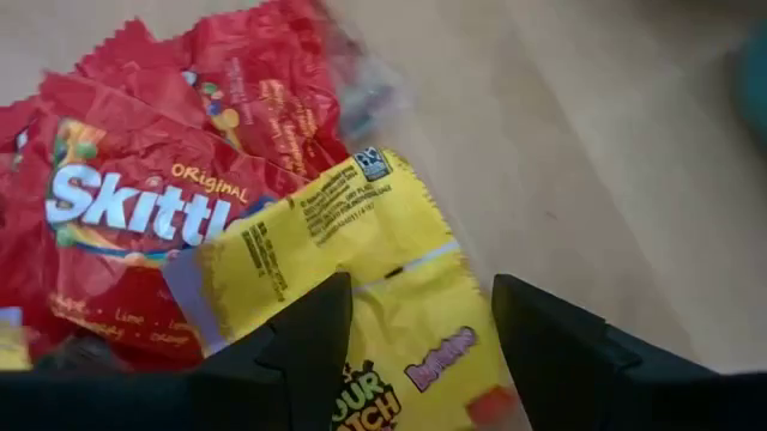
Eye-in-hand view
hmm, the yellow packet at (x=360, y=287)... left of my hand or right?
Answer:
Left.
